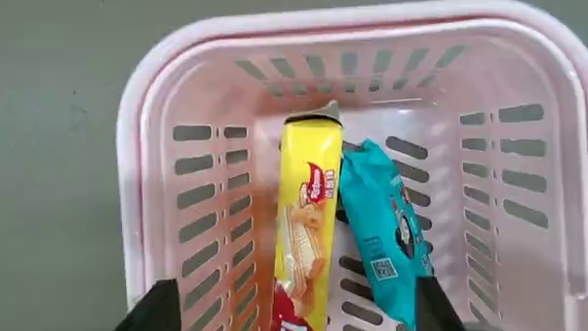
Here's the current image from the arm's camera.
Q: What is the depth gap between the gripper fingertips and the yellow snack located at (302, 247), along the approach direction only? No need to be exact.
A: 6cm
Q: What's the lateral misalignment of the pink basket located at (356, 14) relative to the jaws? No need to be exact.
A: 2cm right
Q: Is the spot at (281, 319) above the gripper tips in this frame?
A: No
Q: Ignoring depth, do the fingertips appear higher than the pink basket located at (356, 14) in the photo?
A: No
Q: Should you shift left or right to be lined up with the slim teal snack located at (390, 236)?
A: Right
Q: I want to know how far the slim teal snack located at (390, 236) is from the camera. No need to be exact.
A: 26cm
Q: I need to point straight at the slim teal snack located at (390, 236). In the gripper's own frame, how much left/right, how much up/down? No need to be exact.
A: 5cm right, 2cm down
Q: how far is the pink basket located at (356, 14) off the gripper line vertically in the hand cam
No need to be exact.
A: 10cm up
